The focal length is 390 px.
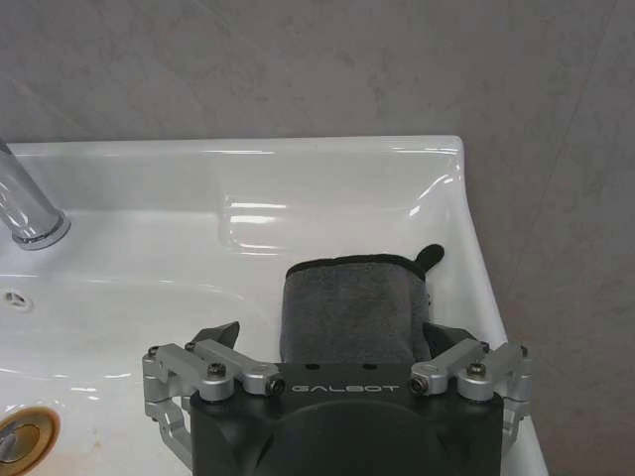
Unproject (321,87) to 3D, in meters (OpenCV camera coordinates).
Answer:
(0.008, -0.131, 0.330)

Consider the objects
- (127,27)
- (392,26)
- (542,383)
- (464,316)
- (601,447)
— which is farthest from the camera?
(601,447)

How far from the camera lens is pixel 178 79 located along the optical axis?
13.38 inches

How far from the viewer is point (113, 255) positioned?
1.198 feet

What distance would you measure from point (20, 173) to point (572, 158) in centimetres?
49.6

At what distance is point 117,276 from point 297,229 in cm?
16.6

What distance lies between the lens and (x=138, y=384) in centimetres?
36.9

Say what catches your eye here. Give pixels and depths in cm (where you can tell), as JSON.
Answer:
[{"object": "towel", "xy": [351, 308]}, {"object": "washbasin", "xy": [327, 187], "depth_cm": 35.4}]

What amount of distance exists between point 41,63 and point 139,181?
0.129m

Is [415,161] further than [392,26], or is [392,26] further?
[415,161]

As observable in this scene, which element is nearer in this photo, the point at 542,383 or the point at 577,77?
the point at 577,77

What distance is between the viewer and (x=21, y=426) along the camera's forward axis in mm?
375

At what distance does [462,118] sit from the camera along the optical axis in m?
0.333

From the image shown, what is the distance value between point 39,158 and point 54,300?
144 mm

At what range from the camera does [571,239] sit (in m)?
0.403

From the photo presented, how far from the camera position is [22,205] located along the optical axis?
35.5 cm

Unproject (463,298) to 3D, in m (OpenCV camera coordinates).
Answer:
(0.100, 0.039, 0.256)

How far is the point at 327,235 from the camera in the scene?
346 mm
